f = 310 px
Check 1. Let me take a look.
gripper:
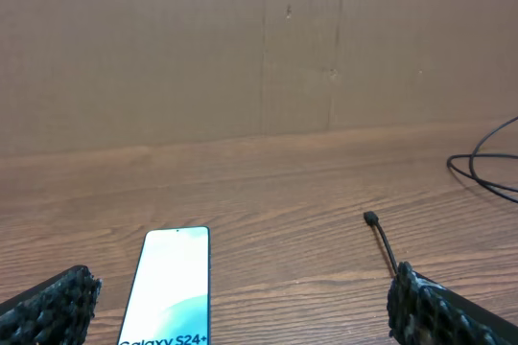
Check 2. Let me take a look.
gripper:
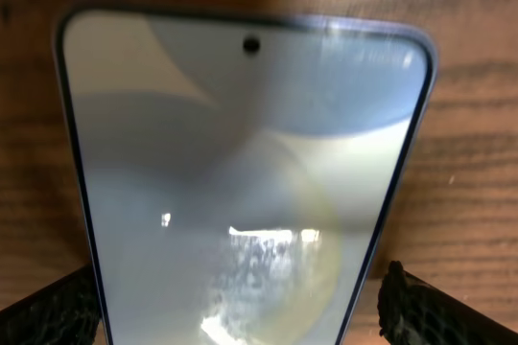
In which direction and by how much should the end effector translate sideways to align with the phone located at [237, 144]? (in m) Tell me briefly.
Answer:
0.001 meters to the left to line up with the phone located at [237, 144].
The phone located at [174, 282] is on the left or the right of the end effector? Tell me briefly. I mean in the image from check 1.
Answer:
Left.
